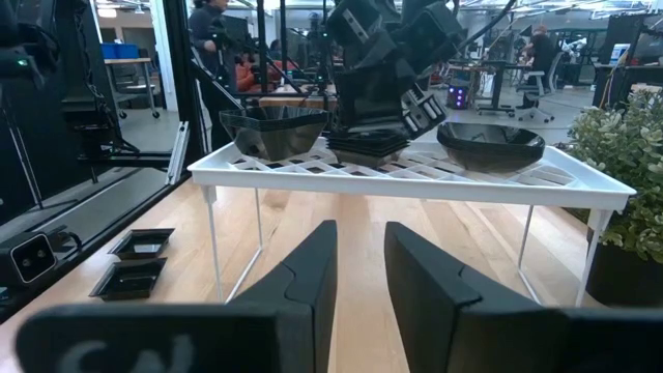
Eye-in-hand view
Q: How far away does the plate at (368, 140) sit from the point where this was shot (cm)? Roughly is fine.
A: 32 cm.
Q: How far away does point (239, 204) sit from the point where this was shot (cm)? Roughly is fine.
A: 58 cm.
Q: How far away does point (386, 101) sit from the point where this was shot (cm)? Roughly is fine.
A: 37 cm.
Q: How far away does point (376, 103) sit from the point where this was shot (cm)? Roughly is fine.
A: 36 cm.
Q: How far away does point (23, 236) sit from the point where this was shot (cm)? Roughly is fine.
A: 37 cm.
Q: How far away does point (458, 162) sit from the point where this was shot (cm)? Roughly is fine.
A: 31 cm.
